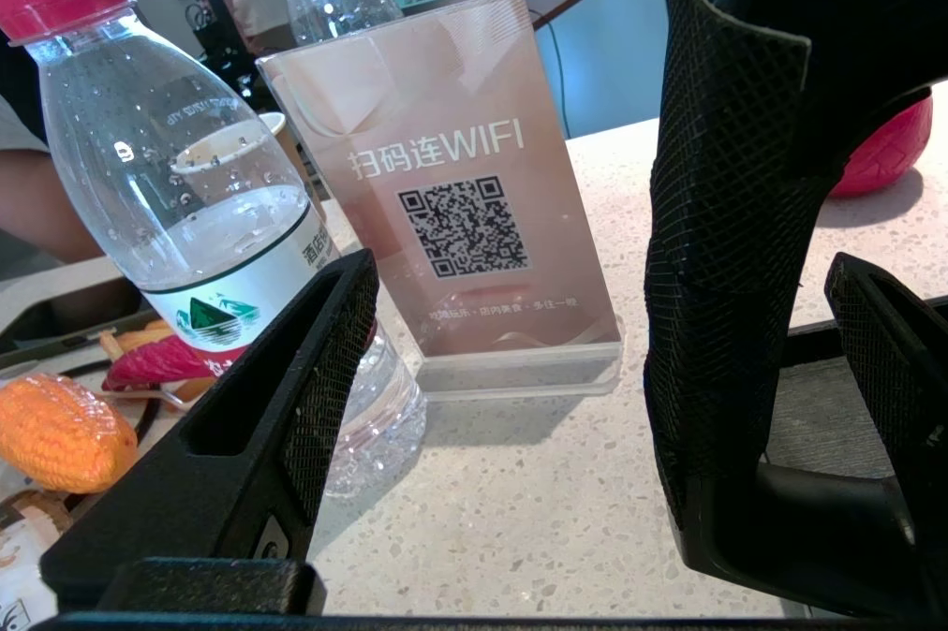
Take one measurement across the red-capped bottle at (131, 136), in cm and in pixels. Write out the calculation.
Real size ≈ 5.4 cm
Opposite edges: (67, 194), (207, 69)
Apparent size = √((207 − 67)² + (194 − 69)²) = 188 px
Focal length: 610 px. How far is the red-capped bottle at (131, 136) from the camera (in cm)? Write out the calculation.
Distance from the camera = focal length × real size ÷ apparent size = 610 × 5.4 ÷ 188 = 17.5 cm
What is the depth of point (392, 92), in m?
0.215
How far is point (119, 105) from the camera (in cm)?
16.8
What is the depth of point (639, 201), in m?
0.381
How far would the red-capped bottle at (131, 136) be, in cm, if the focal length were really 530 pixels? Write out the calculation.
Distance from the camera = focal length × real size ÷ apparent size = 530 × 5.4 ÷ 188 = 15.2 cm
